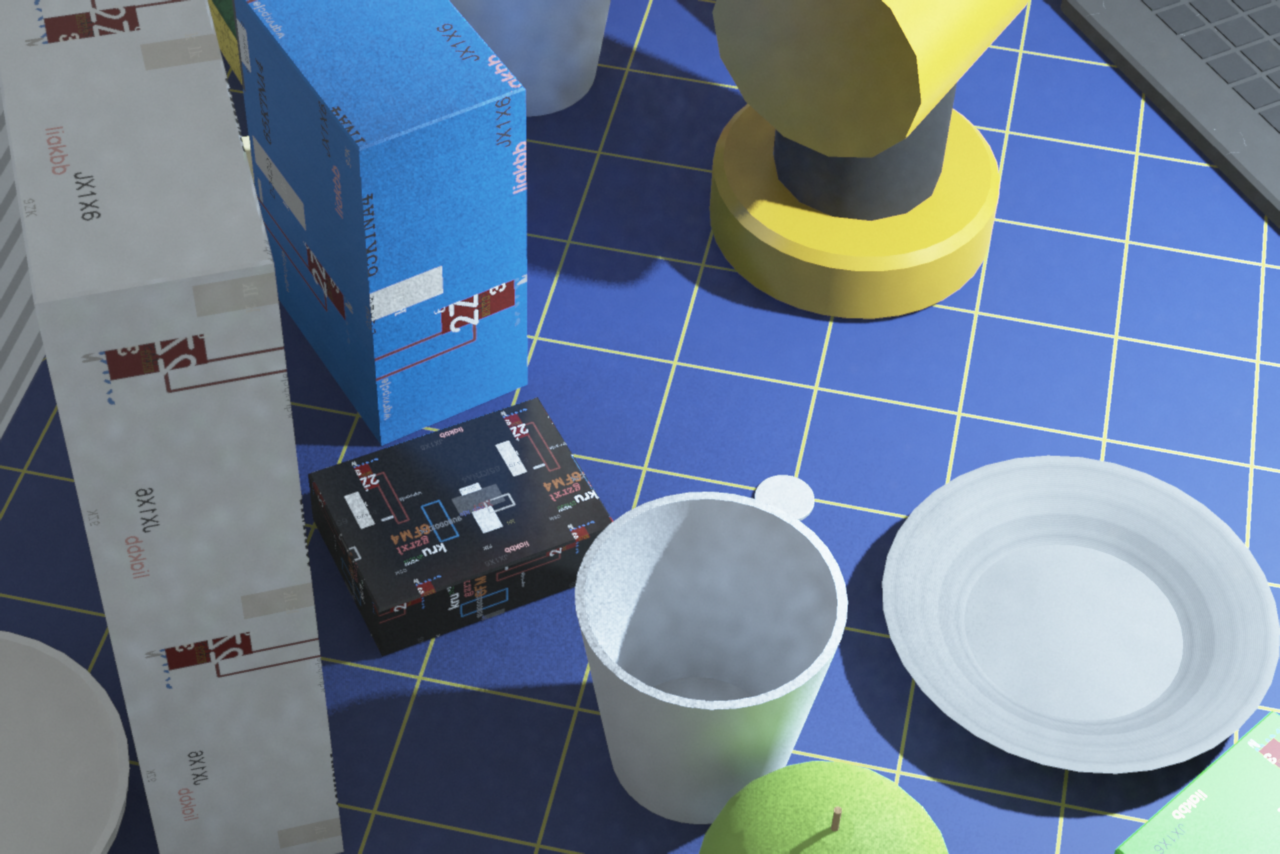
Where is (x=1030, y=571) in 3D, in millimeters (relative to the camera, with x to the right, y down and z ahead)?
(145, 54, 876)

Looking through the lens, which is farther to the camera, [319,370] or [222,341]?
[319,370]

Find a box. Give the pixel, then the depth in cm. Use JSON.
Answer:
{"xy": [391, 199], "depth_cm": 82.2}

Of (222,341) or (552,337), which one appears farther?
(552,337)

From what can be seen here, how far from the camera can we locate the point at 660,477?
906 mm

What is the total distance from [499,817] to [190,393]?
24.9 centimetres

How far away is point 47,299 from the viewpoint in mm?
574

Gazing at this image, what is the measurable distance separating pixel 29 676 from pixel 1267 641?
0.433 metres

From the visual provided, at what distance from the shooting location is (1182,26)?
3.535 ft

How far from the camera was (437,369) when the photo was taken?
899mm

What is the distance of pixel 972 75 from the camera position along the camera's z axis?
1.070 m

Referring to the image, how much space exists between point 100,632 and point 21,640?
5.0cm

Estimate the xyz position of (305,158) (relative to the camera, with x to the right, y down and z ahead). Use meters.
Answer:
(-0.121, -0.097, 0.855)

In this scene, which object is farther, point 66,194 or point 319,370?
point 319,370

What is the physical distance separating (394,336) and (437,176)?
0.073 m

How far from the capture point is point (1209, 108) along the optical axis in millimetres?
1042

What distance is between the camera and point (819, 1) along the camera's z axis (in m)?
0.863

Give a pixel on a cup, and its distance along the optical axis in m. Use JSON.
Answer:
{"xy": [706, 637], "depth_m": 0.827}

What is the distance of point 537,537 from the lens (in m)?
0.849
